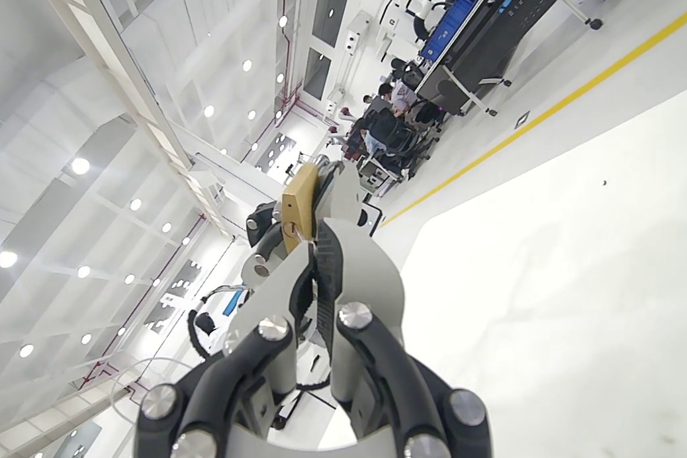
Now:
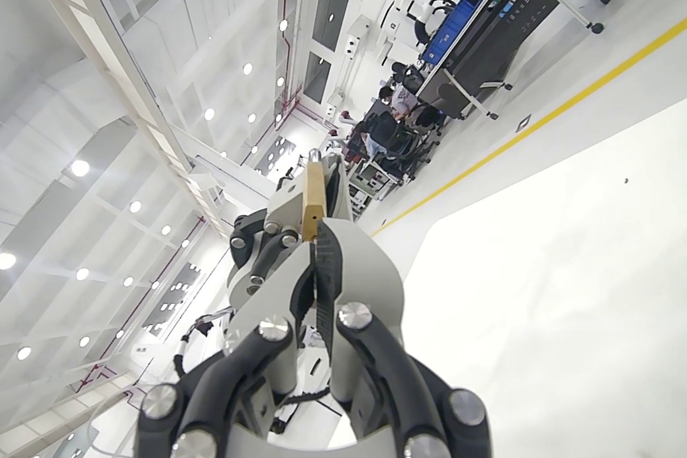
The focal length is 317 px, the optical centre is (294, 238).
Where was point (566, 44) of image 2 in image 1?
[565, 39]
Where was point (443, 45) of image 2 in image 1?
[441, 41]
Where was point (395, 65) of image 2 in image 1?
[394, 61]
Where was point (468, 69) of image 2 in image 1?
[467, 65]
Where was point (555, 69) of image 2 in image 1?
[554, 65]
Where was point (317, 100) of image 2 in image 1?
[317, 96]
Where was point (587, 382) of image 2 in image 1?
[560, 373]
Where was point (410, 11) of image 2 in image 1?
[408, 7]
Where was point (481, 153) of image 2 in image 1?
[480, 150]
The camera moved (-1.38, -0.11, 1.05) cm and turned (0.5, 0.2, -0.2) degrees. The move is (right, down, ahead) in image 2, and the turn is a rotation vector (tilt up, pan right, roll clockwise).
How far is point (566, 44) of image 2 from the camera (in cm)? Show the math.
Match in image 1: (565, 39)
Lens distortion: too large to triangulate
Estimated depth ≈ 202.0 cm
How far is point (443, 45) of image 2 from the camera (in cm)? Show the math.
Match in image 1: (441, 41)
Lens distortion: small
With the camera's turn undone = (441, 41) rotated by (-0.5, -0.2, 0.2) degrees = (440, 46)
Parallax in x = 440 - 443 = -3 px, too small to triangulate
Estimated depth ≈ 249.0 cm
